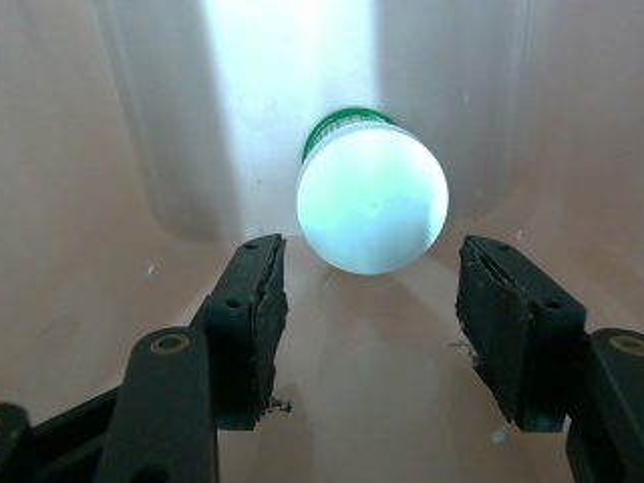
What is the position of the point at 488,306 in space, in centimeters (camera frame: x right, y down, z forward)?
(3.2, 1.3, 8.4)

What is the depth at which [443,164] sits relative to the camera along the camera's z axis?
16.6cm

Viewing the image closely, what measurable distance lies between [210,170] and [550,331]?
134 mm

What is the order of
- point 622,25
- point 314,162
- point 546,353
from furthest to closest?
1. point 622,25
2. point 314,162
3. point 546,353

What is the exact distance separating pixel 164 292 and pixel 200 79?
0.297 feet

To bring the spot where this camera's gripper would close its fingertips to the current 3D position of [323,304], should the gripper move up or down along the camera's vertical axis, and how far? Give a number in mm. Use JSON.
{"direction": "down", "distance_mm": 21}

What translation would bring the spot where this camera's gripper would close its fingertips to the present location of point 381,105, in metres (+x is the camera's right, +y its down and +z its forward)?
(0.010, -0.055, 0.045)

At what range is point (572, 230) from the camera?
0.591 feet

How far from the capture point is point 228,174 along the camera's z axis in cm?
16.8

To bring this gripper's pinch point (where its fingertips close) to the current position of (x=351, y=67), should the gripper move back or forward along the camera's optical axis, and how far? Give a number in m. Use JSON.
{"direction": "forward", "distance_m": 0.040}

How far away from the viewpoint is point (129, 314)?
19.4 centimetres

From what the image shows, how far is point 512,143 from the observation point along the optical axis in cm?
16.3

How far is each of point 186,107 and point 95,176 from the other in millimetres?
45

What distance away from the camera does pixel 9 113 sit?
0.520 ft

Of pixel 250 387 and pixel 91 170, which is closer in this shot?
pixel 250 387

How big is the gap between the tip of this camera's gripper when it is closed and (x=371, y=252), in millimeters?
6

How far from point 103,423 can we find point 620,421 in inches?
2.80

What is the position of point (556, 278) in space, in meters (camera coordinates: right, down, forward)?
(0.103, 0.016, 0.189)

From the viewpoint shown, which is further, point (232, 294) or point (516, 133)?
point (516, 133)

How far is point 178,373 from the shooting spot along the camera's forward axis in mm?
62

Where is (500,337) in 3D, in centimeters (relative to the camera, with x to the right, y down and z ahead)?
(3.3, 1.8, 7.9)

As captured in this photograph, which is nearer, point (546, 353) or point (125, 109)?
point (546, 353)

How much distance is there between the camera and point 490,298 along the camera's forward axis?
83 mm

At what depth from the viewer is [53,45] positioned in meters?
0.149

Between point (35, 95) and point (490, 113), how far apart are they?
163mm

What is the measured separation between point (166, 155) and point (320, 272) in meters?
0.077

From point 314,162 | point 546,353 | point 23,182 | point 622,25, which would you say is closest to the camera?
point 546,353
